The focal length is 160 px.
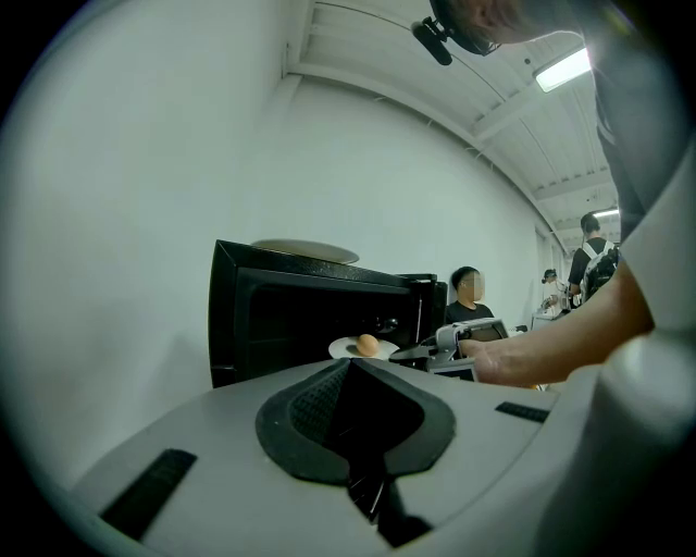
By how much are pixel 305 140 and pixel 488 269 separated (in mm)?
1906

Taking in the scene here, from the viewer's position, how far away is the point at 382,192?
3.364 feet

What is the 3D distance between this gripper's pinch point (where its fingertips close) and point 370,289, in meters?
0.14

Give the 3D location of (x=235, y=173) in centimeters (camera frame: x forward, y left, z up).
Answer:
(71.0, 62.8, 57.6)

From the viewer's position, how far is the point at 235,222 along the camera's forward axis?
2.498 ft

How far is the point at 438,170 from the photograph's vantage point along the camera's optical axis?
1.17 metres

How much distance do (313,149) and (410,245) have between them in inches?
35.94

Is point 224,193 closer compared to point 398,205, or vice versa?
point 224,193

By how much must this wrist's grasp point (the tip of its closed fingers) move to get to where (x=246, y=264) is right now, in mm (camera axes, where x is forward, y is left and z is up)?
(21, 99, 64)

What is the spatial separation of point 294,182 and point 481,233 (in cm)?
165.9

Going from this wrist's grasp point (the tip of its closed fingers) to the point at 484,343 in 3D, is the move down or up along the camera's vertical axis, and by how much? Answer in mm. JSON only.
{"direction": "down", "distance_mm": 37}

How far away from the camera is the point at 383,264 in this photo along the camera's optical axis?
3.348 feet

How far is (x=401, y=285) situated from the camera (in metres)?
0.32

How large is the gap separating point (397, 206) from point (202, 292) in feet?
3.94

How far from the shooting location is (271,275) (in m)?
0.15

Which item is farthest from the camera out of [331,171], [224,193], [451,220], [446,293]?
[451,220]

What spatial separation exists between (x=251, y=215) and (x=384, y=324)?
2.881ft

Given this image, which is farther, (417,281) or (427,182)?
(427,182)

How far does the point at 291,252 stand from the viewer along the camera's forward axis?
16.8cm

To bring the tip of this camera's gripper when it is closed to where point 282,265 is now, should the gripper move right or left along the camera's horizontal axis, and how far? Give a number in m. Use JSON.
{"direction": "left", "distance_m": 0.074}

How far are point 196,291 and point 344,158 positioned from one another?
3.686 ft

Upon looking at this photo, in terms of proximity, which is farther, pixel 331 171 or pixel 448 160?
pixel 448 160

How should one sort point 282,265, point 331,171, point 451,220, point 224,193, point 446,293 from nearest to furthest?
1. point 282,265
2. point 446,293
3. point 224,193
4. point 331,171
5. point 451,220

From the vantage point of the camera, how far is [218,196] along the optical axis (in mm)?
639

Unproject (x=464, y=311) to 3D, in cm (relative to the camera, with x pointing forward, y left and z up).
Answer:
(106.2, -86.1, -25.6)

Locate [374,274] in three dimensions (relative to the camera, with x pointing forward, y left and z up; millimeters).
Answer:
(255, -40, 4)

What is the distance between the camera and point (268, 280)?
0.476 ft
